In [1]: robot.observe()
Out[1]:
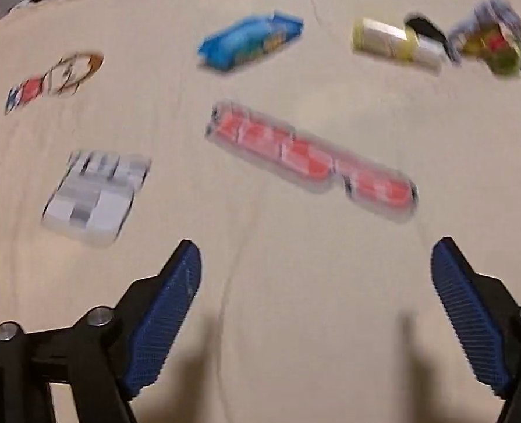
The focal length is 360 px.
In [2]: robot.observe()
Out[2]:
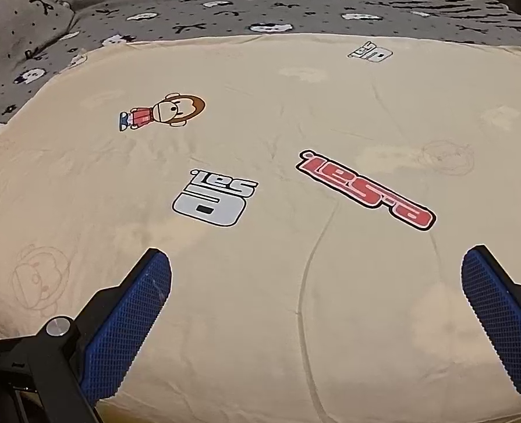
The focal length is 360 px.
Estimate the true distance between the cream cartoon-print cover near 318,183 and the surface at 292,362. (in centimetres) 16.7
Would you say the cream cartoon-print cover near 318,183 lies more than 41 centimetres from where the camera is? No.
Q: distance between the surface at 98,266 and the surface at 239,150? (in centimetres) 18.5
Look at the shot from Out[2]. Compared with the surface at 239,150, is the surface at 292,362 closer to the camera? Yes.
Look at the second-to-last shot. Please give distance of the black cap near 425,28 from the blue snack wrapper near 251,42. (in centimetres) 16.1
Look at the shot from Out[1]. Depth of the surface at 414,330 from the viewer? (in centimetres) 14.5
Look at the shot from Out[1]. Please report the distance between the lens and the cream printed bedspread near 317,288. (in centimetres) 16.3
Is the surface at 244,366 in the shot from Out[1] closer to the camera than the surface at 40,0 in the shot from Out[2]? Yes.
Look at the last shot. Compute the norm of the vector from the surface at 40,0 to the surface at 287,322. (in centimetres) 102.1
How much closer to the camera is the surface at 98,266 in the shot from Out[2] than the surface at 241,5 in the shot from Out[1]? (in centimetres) 9.3
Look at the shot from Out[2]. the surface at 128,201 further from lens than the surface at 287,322 Yes.
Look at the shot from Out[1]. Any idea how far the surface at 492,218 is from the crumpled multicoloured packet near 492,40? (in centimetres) 19.7
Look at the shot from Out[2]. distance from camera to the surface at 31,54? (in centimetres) 69.1
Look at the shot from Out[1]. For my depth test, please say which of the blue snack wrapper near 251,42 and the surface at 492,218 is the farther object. blue snack wrapper near 251,42
